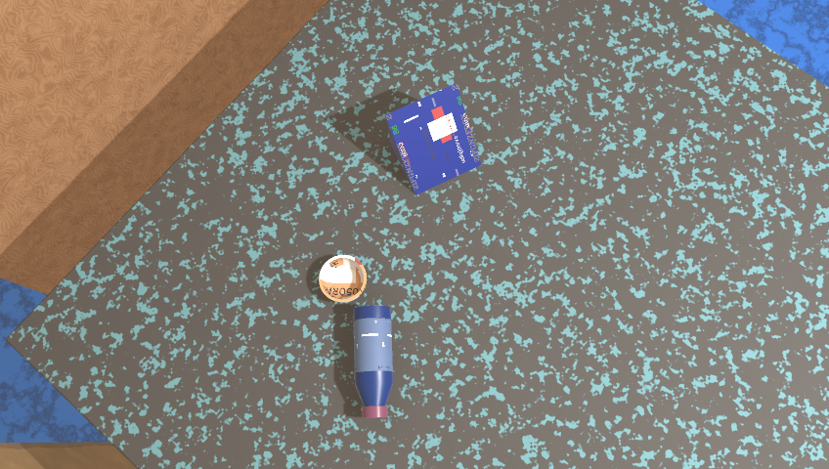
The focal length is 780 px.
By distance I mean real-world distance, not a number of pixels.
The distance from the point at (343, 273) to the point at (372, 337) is 10.7 cm.
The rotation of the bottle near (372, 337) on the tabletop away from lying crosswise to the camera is 88°.
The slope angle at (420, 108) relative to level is 53°.
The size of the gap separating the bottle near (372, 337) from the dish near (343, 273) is 1.2 cm.
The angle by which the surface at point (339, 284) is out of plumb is 90°.
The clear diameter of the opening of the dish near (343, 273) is 5.3 cm.
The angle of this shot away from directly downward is 15°.
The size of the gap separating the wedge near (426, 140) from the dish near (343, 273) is 11.7 cm.
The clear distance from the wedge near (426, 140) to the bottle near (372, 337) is 15.6 cm.
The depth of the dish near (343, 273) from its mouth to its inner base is 2.0 cm.
